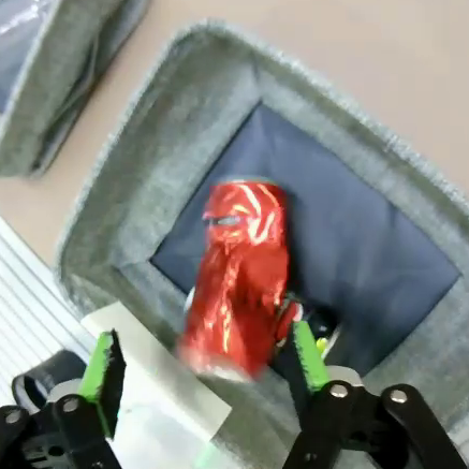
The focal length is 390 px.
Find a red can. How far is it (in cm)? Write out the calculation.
Location: (237, 277)
Opposite edges: (231, 371), (265, 182)
Span in the image = sqrt((265 - 231)^2 + (371 - 182)^2) = 192 px
Physical span ≈ 12.2 cm
Depth = focal length * physical span / span in the image = 390 * 12.2 / 192 = 24.8 cm
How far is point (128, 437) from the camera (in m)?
0.49
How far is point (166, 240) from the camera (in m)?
0.33
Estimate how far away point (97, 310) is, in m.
0.29
